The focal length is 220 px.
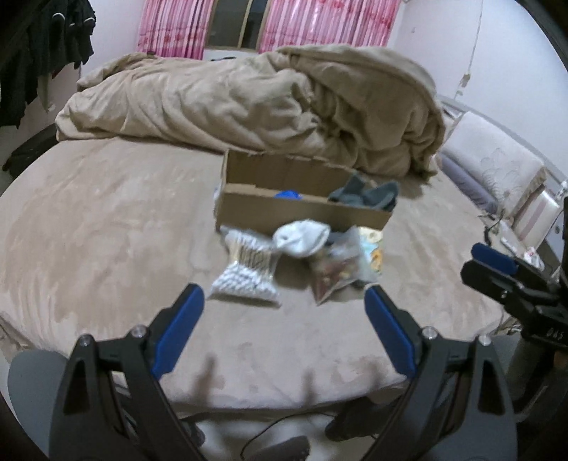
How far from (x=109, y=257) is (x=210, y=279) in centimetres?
13.5

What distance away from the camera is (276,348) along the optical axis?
0.647 ft

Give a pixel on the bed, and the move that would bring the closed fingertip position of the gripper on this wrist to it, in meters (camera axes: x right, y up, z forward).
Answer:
(106, 230), offset (-0.240, 0.034, 0.095)

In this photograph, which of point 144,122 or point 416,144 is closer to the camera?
point 144,122

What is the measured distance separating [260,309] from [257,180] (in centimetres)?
21.9

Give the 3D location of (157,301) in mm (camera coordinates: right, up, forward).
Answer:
(-130, -75, 190)

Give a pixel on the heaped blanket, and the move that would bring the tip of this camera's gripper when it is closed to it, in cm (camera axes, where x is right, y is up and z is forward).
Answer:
(248, 99), offset (-7.2, 31.0, 26.8)

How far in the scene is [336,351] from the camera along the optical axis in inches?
8.20

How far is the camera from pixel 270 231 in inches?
11.37

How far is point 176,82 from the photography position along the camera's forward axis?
0.400m

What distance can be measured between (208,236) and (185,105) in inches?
13.44

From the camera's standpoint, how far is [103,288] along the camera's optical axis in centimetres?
17.6

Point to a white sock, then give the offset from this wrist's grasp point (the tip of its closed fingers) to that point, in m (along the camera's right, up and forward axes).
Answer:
(302, 237), offset (0.019, 0.027, 0.080)

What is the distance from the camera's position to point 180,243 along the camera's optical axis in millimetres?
248

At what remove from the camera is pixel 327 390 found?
0.181 meters

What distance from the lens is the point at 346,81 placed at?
0.372 meters

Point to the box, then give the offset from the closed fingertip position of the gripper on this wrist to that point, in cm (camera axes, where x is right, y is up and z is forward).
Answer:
[302,212], offset (2.4, 5.7, 13.9)

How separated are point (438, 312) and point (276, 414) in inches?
10.88

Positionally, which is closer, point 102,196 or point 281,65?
point 102,196

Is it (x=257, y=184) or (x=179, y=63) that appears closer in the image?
(x=257, y=184)

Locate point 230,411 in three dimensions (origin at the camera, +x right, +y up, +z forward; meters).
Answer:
(-0.050, -0.171, 0.148)
